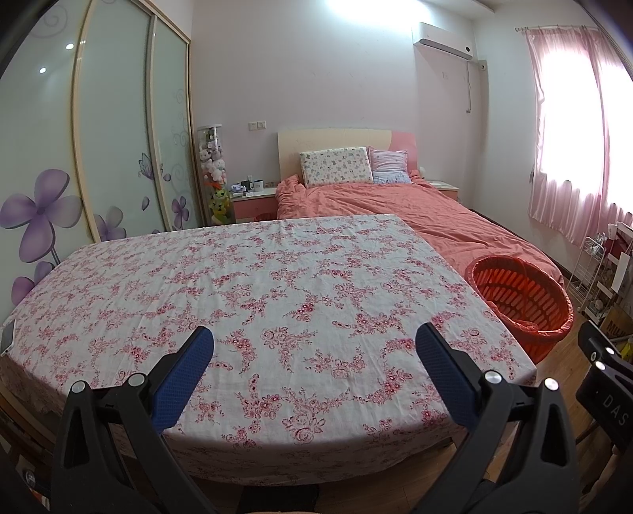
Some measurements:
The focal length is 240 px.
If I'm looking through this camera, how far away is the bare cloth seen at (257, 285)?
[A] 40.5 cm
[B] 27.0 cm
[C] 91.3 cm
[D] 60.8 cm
A
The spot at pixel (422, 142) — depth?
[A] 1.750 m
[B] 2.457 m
B
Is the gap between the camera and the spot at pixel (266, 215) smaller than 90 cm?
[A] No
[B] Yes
A
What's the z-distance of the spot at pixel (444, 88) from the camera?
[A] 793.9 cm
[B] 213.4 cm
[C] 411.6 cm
B
